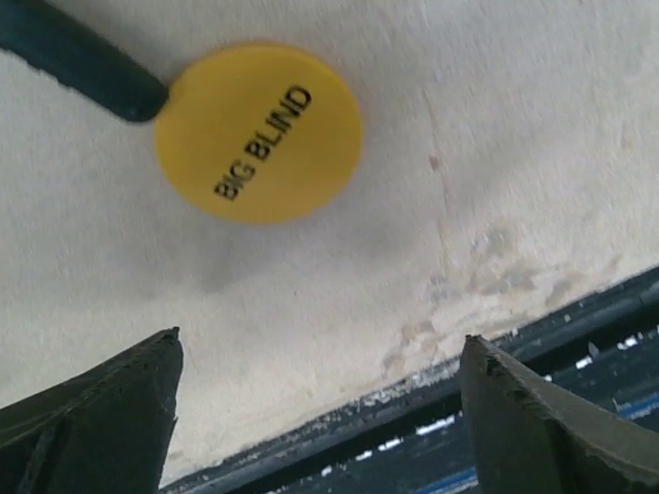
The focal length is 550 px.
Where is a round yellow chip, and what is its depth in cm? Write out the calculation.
Pixel: (257, 124)
Edges: (156, 134), (362, 134)
Size in pixels = 362 - 156 = 206 px
Actual size ≈ 4.6 cm
Distance = focal length · actual size / size in pixels = 550 · 4.6 / 206 = 12.3 cm
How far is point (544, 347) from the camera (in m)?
0.223
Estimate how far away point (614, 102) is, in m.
0.141
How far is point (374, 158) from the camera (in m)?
0.140
